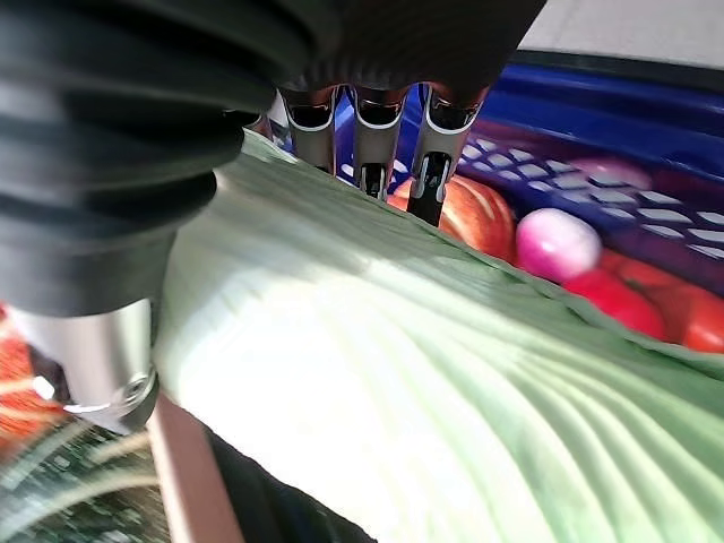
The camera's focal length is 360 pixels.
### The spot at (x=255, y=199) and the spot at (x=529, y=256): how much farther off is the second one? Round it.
20 cm

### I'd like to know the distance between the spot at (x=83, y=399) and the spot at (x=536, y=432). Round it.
9 cm

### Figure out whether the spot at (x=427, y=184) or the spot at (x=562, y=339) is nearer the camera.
the spot at (x=562, y=339)

